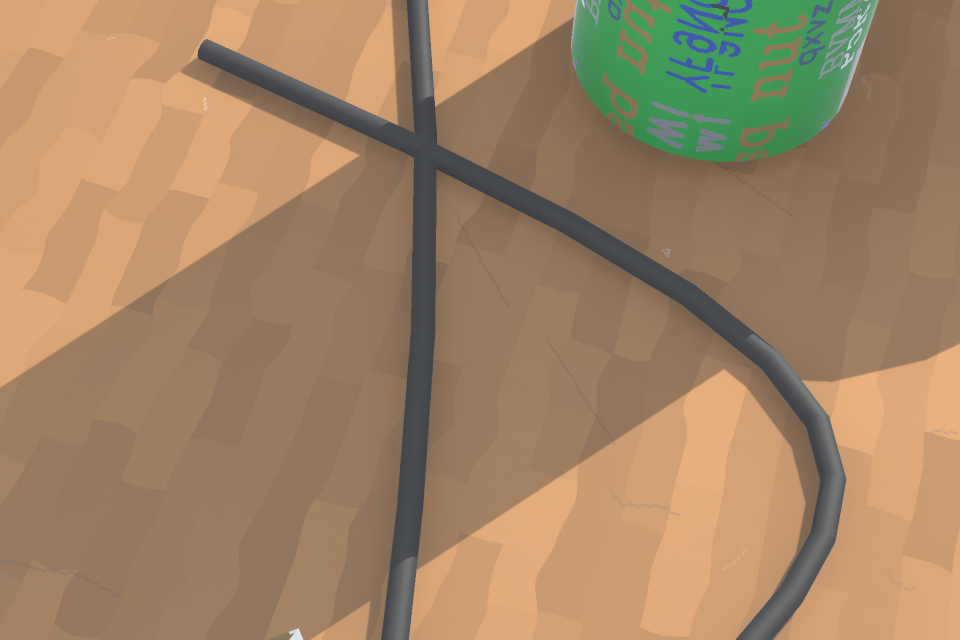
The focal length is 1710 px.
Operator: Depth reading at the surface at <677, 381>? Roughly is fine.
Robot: 35cm
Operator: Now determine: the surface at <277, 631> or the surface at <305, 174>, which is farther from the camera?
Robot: The surface at <305, 174>
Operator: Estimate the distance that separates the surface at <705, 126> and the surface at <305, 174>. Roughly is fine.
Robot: 9cm
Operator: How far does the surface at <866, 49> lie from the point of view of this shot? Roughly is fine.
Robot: 40cm
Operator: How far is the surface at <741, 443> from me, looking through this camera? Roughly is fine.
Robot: 34cm
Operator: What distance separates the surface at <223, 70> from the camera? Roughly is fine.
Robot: 39cm
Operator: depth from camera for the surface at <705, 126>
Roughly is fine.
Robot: 37cm
